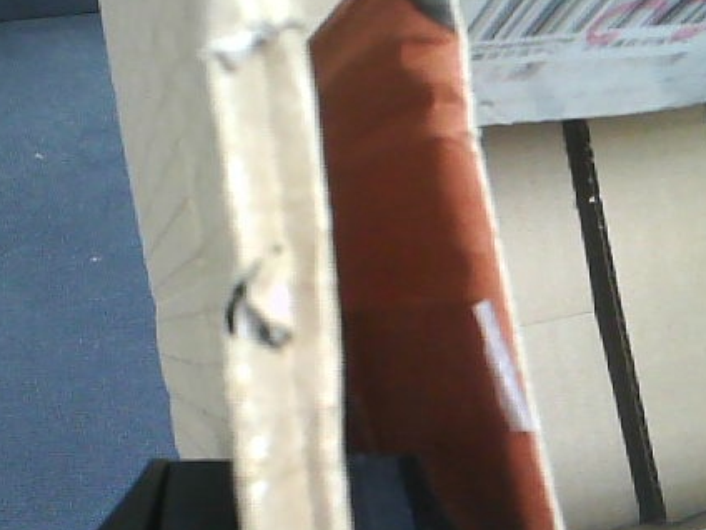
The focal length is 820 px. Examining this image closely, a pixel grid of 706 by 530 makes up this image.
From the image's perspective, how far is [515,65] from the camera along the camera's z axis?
0.757 ft

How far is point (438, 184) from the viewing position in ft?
0.361

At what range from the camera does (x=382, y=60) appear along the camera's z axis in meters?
0.115

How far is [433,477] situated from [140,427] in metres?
0.424

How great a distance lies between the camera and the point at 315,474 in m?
0.073

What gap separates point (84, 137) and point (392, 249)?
549mm

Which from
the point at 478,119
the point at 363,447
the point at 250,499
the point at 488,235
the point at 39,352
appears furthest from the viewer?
the point at 39,352

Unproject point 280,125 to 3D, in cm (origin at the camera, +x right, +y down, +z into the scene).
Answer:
(-0.7, -1.3, 7.4)

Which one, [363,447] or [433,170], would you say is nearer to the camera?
[433,170]

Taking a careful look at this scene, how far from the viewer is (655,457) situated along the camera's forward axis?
0.286 meters

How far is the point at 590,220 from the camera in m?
0.288

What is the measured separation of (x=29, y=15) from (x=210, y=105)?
66.3 cm

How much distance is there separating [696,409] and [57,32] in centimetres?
56.4

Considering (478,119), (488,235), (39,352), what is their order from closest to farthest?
1. (488,235)
2. (478,119)
3. (39,352)

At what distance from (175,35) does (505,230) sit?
0.646 feet

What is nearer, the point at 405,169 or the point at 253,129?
the point at 253,129

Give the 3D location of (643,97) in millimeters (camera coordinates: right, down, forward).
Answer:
(90, -52, 270)

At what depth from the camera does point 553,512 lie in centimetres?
10.4

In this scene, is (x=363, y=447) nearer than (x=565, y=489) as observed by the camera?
Yes

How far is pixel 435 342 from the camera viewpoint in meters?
0.121

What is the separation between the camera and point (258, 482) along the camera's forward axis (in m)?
0.071

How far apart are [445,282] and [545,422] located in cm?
17.9

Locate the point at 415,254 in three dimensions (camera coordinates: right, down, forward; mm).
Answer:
(9, -2, 119)
